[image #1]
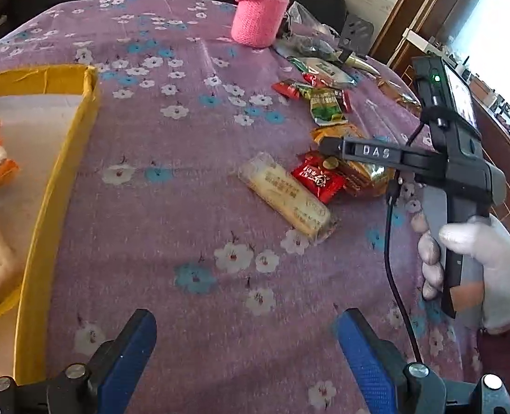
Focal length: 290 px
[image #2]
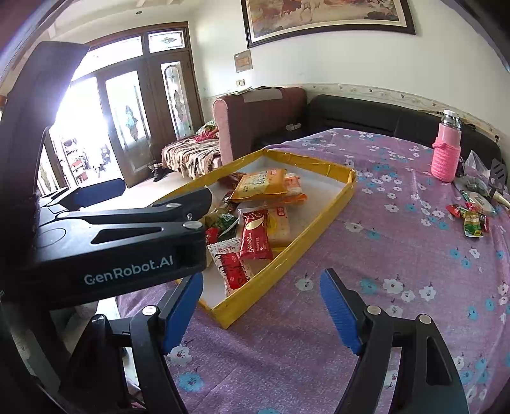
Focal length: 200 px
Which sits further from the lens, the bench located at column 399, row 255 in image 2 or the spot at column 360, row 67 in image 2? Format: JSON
{"value": "spot at column 360, row 67 in image 2"}

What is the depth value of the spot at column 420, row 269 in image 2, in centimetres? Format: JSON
{"value_cm": 17.8}

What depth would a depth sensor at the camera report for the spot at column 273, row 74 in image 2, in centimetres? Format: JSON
{"value_cm": 182.2}

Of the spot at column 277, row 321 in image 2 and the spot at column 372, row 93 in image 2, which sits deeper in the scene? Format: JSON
{"value": "spot at column 372, row 93 in image 2"}

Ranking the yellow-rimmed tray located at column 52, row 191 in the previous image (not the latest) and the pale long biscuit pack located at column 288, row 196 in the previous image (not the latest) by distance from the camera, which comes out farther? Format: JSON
{"value": "pale long biscuit pack"}

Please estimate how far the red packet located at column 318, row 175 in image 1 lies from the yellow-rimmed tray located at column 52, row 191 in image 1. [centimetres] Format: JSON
{"value_cm": 20.1}

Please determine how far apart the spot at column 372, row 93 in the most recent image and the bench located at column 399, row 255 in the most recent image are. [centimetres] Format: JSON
{"value_cm": 173.4}

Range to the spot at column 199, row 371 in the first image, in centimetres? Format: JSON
{"value_cm": 13.1}

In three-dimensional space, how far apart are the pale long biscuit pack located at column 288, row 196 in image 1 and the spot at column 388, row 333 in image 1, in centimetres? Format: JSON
{"value_cm": 13.1}

